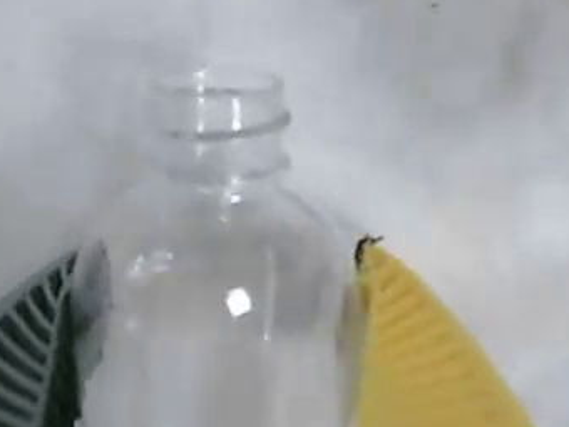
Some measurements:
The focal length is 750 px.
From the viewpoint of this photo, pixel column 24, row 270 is 13.5 cm away.
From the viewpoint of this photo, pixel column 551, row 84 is 12.5 cm away.
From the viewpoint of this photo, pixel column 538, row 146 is 12.8 cm away.
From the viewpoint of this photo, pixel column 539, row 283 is 13.7 cm away.
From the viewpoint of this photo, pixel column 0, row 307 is 10.8 cm away.
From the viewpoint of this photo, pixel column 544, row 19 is 12.1 cm away.
